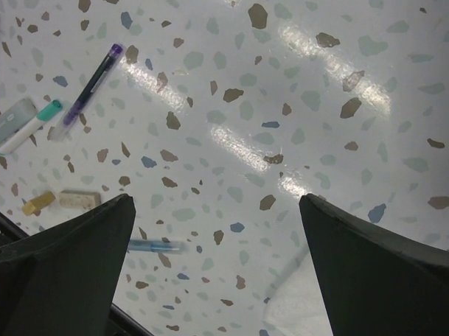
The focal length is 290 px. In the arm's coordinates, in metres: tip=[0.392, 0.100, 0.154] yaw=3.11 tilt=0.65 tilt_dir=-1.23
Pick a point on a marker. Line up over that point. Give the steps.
Marker: at (53, 107)
Going straight down, the gripper lands at: (256, 142)
Offset right in the image ≈ -0.231 m
Offset up in the image ≈ 0.030 m
Image right, in the arm's axes = (cos(yaw), sin(yaw)) = (cos(3.11), sin(3.11)) = (-1.000, 0.032)
Image up, in the arm's axes = (-sin(yaw), cos(yaw)) = (-0.032, -1.000)
Move = offset right × image right + offset up × image up = -0.231 × (-1.000, 0.032) + 0.030 × (-0.032, -1.000) = (0.230, -0.037) m
Target = tip + move = (0.392, 0.100) + (0.230, -0.037) = (0.622, 0.063) m
Length of the move = √(0.230² + (-0.037)²) = 0.233 m
Already lined up (within 0.02 m)? 0.233 ≥ 0.02, so no
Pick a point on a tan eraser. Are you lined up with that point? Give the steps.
Tan eraser: at (69, 199)
Going straight down, the gripper lands at: (256, 142)
Offset right in the image ≈ -0.228 m
Offset up in the image ≈ -0.082 m
Image right, in the arm's axes = (cos(yaw), sin(yaw)) = (cos(3.11), sin(3.11)) = (-1.000, 0.032)
Image up, in the arm's axes = (-sin(yaw), cos(yaw)) = (-0.032, -1.000)
Move = offset right × image right + offset up × image up = -0.228 × (-1.000, 0.032) + (-0.082) × (-0.032, -1.000) = (0.231, 0.075) m
Target = tip + move = (0.392, 0.100) + (0.231, 0.075) = (0.623, 0.175) m
Length of the move = √(0.231² + 0.075²) = 0.243 m
Lined up (within 0.02 m)? 0.243 ≥ 0.02, so no
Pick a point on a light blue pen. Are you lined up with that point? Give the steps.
Light blue pen: at (136, 245)
Going straight down, the gripper lands at: (256, 142)
Offset right in the image ≈ -0.142 m
Offset up in the image ≈ -0.136 m
Image right, in the arm's axes = (cos(yaw), sin(yaw)) = (cos(3.11), sin(3.11)) = (-1.000, 0.032)
Image up, in the arm's axes = (-sin(yaw), cos(yaw)) = (-0.032, -1.000)
Move = offset right × image right + offset up × image up = -0.142 × (-1.000, 0.032) + (-0.136) × (-0.032, -1.000) = (0.146, 0.131) m
Target = tip + move = (0.392, 0.100) + (0.146, 0.131) = (0.538, 0.231) m
Length of the move = √(0.146² + 0.131²) = 0.196 m
Lined up (within 0.02 m)? 0.196 ≥ 0.02, so no
